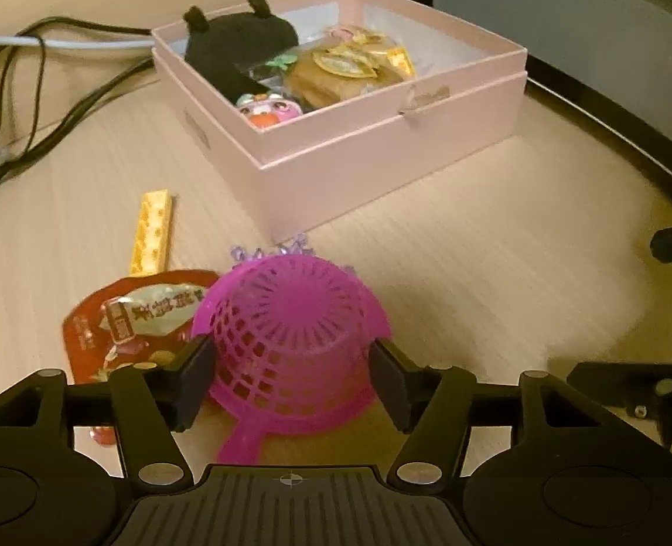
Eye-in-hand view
the spot at pixel (357, 449)-the spot at pixel (89, 60) closer to camera	the spot at pixel (357, 449)
farther object (the spot at pixel (12, 245) | the spot at pixel (87, 504))	the spot at pixel (12, 245)
the spot at pixel (427, 343) depth value	18.4cm
the spot at pixel (369, 421) camera distance	16.2cm
depth to the spot at pixel (126, 214)	23.7cm
